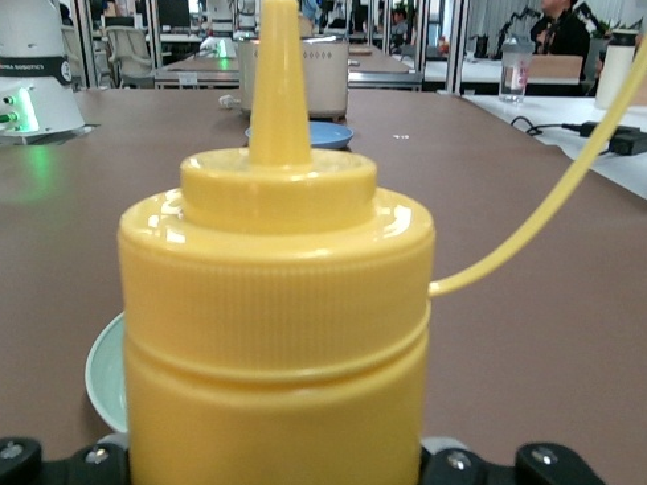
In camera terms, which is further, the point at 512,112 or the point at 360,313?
the point at 512,112

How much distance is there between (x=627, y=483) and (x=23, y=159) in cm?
90.0

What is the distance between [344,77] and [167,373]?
114.1 cm

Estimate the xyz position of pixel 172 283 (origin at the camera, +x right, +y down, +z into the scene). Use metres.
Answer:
(-0.024, 0.006, 0.081)

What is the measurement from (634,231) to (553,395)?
0.348 metres

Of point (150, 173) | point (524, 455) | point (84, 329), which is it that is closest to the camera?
point (524, 455)

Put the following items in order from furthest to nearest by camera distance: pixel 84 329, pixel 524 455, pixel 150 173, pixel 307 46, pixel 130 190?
pixel 307 46
pixel 150 173
pixel 130 190
pixel 84 329
pixel 524 455

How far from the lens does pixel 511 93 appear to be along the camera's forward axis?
1550 mm

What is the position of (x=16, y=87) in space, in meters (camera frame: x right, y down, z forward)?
(-0.564, -0.284, 0.926)

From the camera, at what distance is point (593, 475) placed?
10.0 cm

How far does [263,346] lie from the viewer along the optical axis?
8.2cm

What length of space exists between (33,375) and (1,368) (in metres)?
0.027

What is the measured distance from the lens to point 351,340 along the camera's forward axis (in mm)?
86

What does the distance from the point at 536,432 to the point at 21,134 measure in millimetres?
983

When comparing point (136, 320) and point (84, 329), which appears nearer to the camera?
point (136, 320)

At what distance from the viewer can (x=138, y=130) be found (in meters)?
1.048

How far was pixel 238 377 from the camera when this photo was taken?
84mm

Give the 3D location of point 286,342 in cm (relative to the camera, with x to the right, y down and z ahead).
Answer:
(-0.6, 1.6, 8.2)

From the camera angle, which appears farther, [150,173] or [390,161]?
[390,161]

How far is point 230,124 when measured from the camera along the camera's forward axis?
1.119m

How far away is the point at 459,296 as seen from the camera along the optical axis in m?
0.448

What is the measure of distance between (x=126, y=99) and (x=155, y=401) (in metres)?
1.485

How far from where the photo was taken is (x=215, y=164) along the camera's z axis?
9.0 cm
